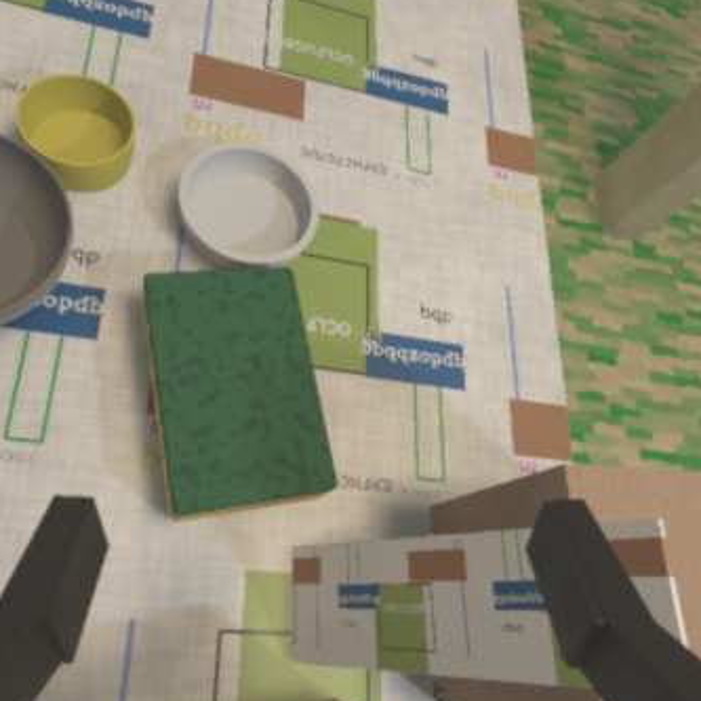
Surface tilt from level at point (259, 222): 0 degrees
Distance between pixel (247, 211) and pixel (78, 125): 9.0 cm
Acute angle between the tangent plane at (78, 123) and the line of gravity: 89 degrees
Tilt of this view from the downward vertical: 31 degrees
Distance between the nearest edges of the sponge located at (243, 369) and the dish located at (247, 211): 0.7 cm
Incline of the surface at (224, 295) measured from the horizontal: 0 degrees
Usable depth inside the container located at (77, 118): 1.9 cm
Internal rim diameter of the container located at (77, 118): 4.7 cm
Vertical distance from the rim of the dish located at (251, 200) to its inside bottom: 1.4 cm
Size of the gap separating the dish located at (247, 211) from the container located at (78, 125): 2.5 cm
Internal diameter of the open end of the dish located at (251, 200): 6.0 cm
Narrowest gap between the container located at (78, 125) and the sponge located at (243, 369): 5.7 cm
